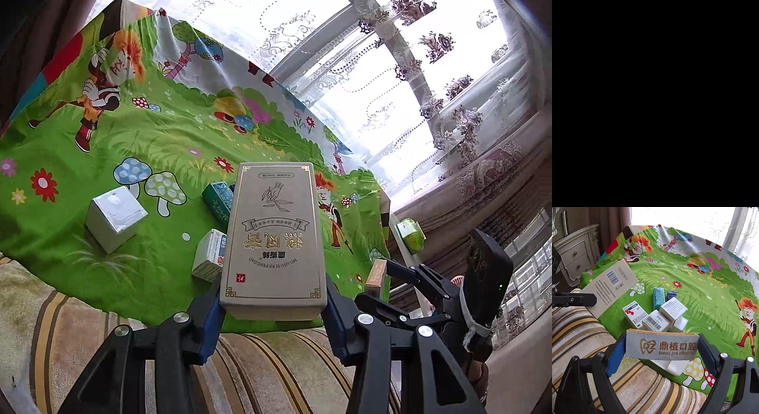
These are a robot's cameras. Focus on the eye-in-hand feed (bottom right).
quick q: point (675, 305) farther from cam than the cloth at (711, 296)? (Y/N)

N.

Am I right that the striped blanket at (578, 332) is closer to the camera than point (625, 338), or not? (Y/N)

N.

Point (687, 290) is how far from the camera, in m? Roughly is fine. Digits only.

0.34

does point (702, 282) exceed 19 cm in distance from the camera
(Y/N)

Y.

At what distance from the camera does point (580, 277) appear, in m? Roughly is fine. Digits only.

0.33

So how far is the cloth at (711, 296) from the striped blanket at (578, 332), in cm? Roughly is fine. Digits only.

41

